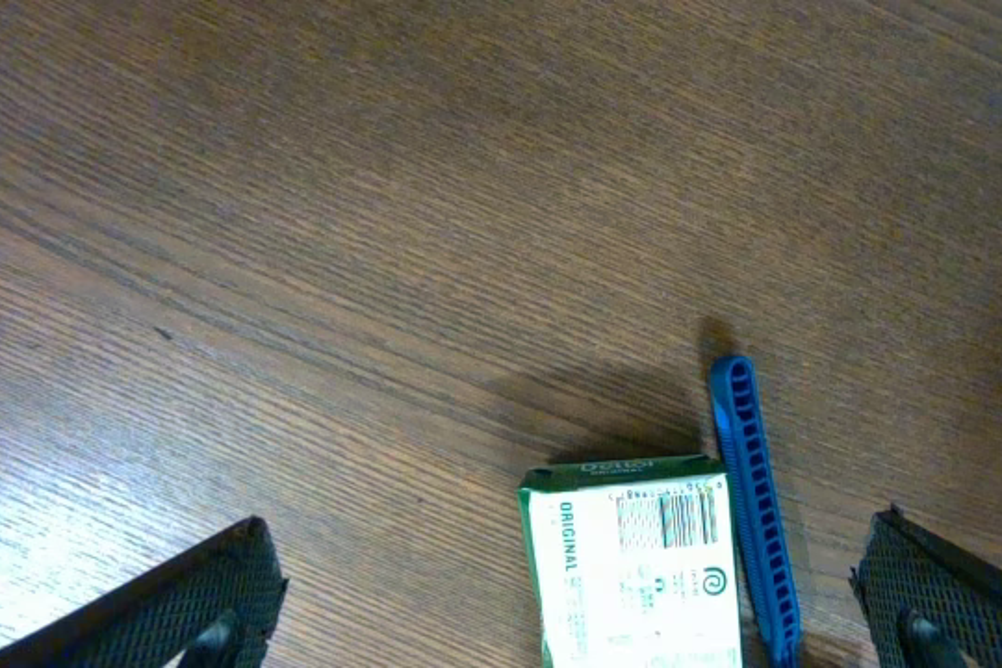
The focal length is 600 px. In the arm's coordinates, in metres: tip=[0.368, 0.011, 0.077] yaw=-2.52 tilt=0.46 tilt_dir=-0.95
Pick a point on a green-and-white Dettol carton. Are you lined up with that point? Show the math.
Green-and-white Dettol carton: pixel (629, 537)
Spot straight below the gripper: (572, 447)
Error right in the picture ≈ 0.014 m
Error up in the picture ≈ -0.018 m
Picture right, in the arm's axes = (cos(yaw), sin(yaw)) = (cos(-2.52), sin(-2.52)) = (-0.813, -0.582)
Picture up, in the arm's axes = (-sin(yaw), cos(yaw)) = (0.582, -0.813)
Move = error right * picture right + error up * picture up = 0.014 * (-0.813, -0.582) + (-0.018) * (0.582, -0.813) = (-0.022, 0.006) m
Target = tip + move = (0.368, 0.011) + (-0.022, 0.006) = (0.346, 0.017) m
Length of the move = sqrt((-0.022)^2 + 0.006^2) = 0.023 m
Lined up (within 0.02 m)? 0.023 >= 0.02, so no
